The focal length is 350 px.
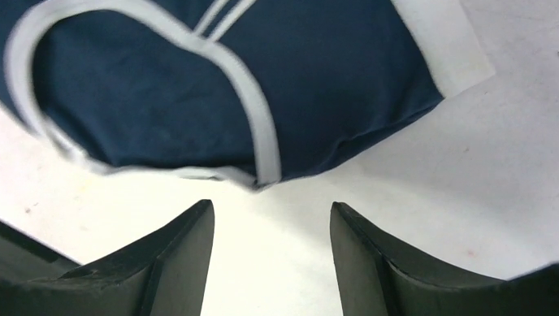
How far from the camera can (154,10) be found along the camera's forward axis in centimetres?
14.7

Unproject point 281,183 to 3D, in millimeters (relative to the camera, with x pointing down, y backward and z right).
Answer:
(14, -187, 1)

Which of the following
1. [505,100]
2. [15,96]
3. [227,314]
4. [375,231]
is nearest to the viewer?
[375,231]

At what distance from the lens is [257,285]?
0.248 meters

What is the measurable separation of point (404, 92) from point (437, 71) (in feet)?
0.046

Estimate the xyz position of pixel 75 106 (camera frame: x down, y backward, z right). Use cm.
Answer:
(-2.8, -19.0, -11.0)

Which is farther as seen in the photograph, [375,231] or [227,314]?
[227,314]

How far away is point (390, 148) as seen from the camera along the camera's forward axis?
158mm

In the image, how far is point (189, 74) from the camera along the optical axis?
0.162 m

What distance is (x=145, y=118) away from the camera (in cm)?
18.2

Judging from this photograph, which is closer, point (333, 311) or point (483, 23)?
point (483, 23)

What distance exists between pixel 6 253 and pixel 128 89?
0.269 metres

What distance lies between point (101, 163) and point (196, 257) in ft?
0.410

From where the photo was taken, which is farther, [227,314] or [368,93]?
[227,314]

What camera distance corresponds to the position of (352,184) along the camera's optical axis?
0.175 metres

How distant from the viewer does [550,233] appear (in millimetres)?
161

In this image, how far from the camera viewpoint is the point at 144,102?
177mm

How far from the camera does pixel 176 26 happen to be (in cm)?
14.8

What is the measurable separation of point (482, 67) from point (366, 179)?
69mm

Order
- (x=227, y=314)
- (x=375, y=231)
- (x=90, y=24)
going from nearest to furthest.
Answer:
(x=375, y=231), (x=90, y=24), (x=227, y=314)

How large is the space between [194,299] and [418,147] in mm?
110

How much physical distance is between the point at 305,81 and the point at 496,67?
0.071 m

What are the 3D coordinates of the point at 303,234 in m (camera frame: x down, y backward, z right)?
(0.045, -0.205, 0.014)
